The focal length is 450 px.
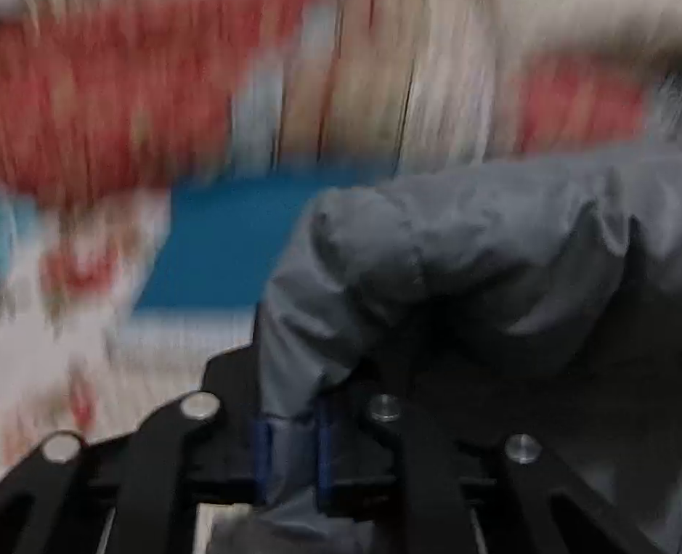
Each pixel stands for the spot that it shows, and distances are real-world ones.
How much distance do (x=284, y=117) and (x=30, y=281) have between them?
1.621 feet

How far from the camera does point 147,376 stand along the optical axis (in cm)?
47.2

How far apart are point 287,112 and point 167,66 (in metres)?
0.296

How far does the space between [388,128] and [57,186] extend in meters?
0.556

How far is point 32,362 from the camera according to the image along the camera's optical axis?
487 mm

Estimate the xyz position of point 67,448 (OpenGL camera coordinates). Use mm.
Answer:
(-47, -33, -65)

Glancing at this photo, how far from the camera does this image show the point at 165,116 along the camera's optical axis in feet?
2.094

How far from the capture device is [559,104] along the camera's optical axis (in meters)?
0.613

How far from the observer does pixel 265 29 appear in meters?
0.848

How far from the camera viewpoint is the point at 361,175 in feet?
2.201

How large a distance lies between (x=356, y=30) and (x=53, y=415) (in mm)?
855

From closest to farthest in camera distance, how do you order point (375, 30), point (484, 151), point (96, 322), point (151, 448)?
point (151, 448) < point (96, 322) < point (484, 151) < point (375, 30)

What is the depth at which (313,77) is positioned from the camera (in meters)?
0.655

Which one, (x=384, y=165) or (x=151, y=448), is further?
(x=384, y=165)

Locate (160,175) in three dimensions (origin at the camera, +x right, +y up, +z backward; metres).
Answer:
(-0.286, 0.158, -0.655)

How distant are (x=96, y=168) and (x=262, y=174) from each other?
0.277m

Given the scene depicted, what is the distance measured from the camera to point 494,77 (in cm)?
65.0

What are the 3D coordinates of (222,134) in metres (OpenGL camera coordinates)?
(-0.180, 0.217, -0.644)

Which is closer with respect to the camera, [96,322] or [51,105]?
[96,322]

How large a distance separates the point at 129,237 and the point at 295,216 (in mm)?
273

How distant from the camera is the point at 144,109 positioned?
645mm

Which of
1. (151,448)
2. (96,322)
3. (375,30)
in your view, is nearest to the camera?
(151,448)

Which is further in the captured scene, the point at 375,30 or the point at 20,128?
the point at 375,30
